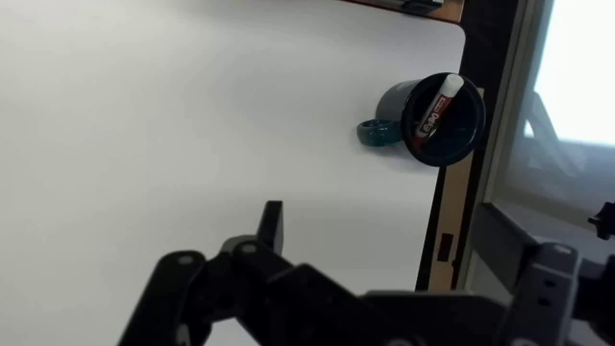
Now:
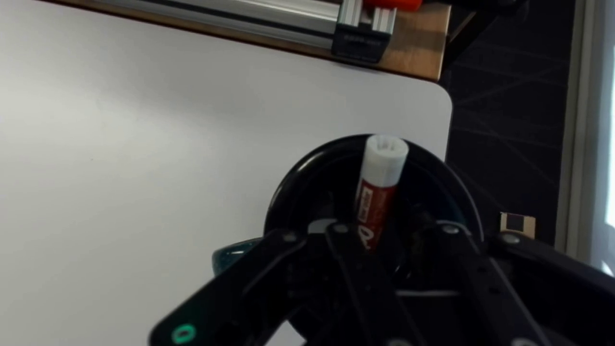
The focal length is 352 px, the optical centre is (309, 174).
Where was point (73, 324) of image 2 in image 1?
[274, 171]
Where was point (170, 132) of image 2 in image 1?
[312, 64]
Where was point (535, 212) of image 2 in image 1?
[485, 85]
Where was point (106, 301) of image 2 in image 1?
[289, 159]
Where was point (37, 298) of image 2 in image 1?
[254, 160]
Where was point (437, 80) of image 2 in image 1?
[458, 22]
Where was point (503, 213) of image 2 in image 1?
hidden
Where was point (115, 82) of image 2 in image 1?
[276, 33]
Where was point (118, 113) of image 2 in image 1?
[281, 53]
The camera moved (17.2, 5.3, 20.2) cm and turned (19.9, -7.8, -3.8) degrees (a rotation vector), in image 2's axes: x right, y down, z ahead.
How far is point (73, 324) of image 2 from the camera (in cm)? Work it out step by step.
In image 1: (274, 171)
Lens distortion: small
Without the rotation = (274, 171) rotated by (-19.9, 7.8, 3.8) degrees = (318, 297)
Shift in x = 318 - 73 = 245 px
Pixels from centre = 318 - 309 = 9 px
Depth = (focal length * move right - pixels from centre * move ahead) / shift = (352 * 17.2 - 9 * 20.2) / 245 = (6054.4 - 181.8) / 245 = 5872.6 / 245 = 24.0 cm
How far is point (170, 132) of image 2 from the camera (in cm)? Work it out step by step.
In image 1: (312, 64)
Lens distortion: small
Without the rotation = (312, 64) rotated by (-19.9, 7.8, 3.8) degrees = (363, 191)
Shift in x = 363 - 170 = 193 px
Pixels from centre = 363 - 309 = 54 px
Depth = (focal length * move right - pixels from centre * move ahead) / shift = (352 * 17.2 - 54 * 20.2) / 193 = (6054.4 - 1090.8) / 193 = 4963.6 / 193 = 25.7 cm
